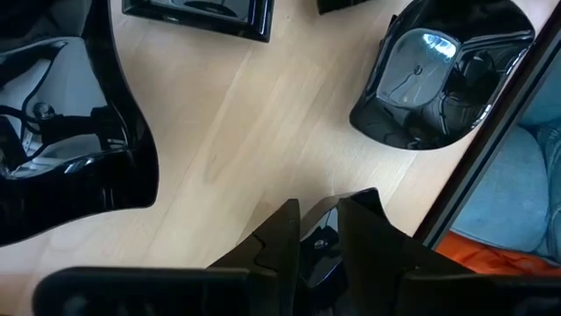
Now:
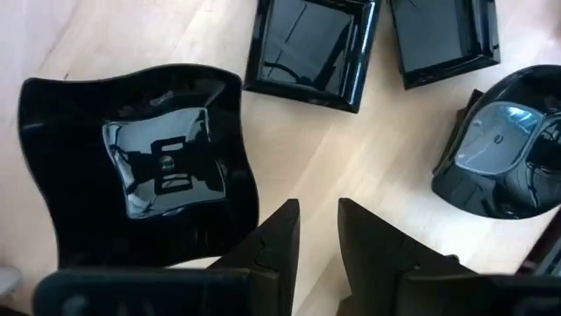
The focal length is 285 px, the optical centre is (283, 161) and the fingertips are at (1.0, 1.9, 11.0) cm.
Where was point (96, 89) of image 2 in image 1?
out of view
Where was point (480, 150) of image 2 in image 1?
[401, 82]
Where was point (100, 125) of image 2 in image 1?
out of view
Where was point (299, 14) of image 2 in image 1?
out of view
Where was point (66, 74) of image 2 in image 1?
out of view
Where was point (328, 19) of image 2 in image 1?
out of view
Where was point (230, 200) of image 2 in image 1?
[134, 149]
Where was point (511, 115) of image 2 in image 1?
[429, 43]
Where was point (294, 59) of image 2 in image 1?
out of view
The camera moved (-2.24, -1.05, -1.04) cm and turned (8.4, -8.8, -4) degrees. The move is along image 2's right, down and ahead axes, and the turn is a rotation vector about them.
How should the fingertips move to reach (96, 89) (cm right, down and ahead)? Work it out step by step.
In image 1: out of view, so can't triangulate
Estimated depth ~ 11.5 cm
Right of the camera = (x - centre x) * depth / focal length = (96 - 283) * 11.5 / 285 = -7.5 cm
Down from the camera = (y - centre y) * depth / focal length = (89 - 161) * 11.5 / 285 = -2.9 cm
Offset = (right, down, depth) - fingertips = (-7.5, -2.9, 11.5) - (1.0, 1.9, 11.0) = (-8.5, -4.8, 0.5) cm
Is that point where the fingertips would close? no
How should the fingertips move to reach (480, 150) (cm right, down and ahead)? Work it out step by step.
In image 1: (401, 82)
Lens distortion: small, but the parallax is too slight for a reliable depth
Estimated depth ~ 16.3 cm
Right of the camera ~ 11.5 cm
Down from the camera ~ -0.6 cm
Offset = (right, down, depth) - fingertips = (11.5, -0.6, 16.3) - (1.0, 1.9, 11.0) = (10.5, -2.5, 5.3) cm
Is that point where the fingertips would close? no
